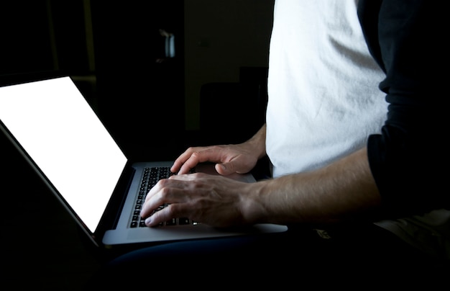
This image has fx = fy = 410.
[request] What depth does the camera see the laptop keyboard at?
[reply] 83.7 cm
